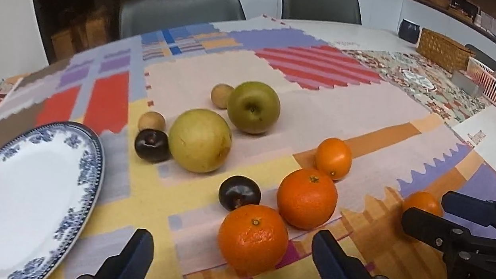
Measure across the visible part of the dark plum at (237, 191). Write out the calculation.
Actual span ≈ 2.7 cm
Opposite edges: (219, 196), (258, 187)
Span in the image = √((258 - 219)² + (196 - 187)²) = 40 px
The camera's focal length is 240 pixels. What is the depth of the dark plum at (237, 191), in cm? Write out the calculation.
Depth = focal length · actual span / span in the image = 240 · 2.7 / 40 = 16.2 cm
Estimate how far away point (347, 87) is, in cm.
31.1
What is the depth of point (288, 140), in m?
0.224
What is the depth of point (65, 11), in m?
0.829
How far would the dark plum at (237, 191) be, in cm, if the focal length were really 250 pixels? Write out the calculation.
Depth = focal length · actual span / span in the image = 250 · 2.7 / 40 = 16.9 cm
